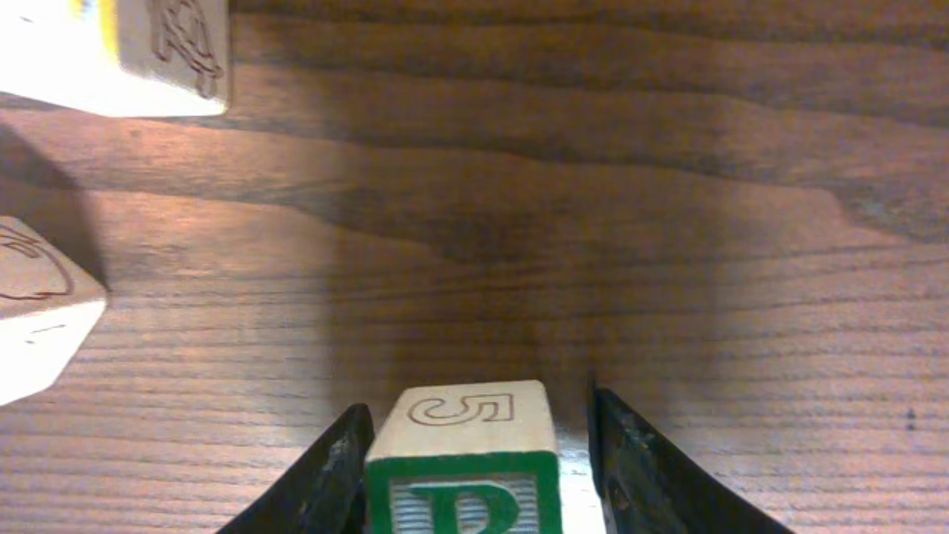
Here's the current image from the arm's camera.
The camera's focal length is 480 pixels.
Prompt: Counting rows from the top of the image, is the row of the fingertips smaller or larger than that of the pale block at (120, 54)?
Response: Larger.

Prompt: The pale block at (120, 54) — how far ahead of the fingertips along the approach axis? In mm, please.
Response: 7mm.

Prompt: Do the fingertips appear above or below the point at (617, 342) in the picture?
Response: Below.

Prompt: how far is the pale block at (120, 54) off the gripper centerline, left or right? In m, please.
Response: Left 0.053m.

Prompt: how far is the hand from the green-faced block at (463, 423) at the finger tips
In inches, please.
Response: 0.5in.

